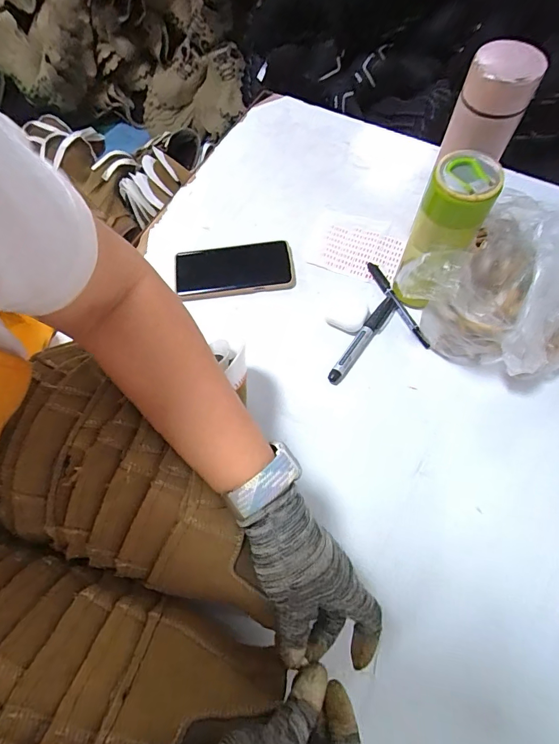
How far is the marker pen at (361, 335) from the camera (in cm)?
50.3
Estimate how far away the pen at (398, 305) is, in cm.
52.6
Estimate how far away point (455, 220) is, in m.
0.42
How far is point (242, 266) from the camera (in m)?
0.55
